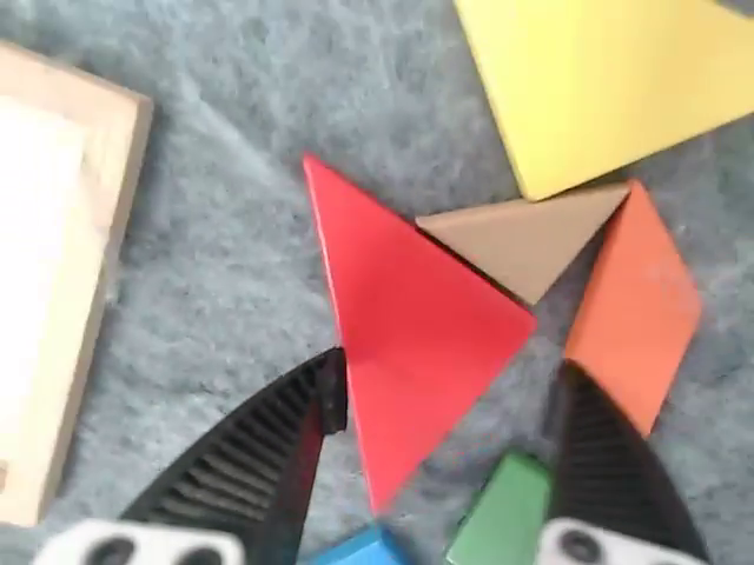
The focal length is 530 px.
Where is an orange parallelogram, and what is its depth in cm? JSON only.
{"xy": [636, 308], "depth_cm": 12.9}
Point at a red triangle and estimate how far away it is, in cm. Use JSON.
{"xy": [411, 325], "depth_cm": 12.9}
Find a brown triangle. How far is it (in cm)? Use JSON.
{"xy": [526, 241], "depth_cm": 12.5}
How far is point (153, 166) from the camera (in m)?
0.13
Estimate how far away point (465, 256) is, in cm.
12.7
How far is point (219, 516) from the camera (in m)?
0.08
